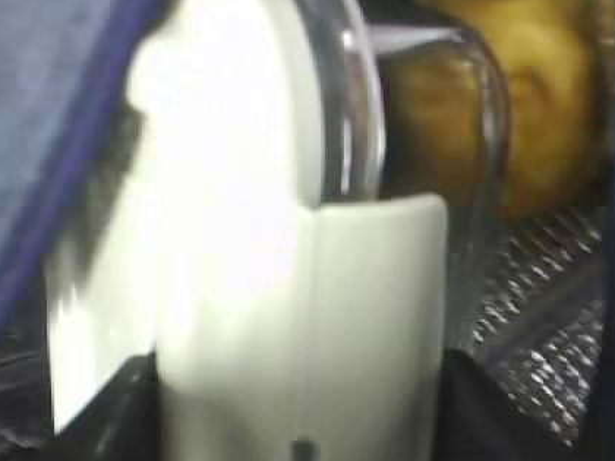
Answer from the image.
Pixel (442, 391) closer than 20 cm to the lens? Yes
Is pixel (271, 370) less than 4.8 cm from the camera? No
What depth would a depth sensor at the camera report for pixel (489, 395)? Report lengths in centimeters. 9.9
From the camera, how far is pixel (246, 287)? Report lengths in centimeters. 9.0
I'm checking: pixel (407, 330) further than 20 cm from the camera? No
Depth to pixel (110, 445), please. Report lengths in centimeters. 8.7
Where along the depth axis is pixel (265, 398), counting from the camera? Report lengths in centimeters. 9.2
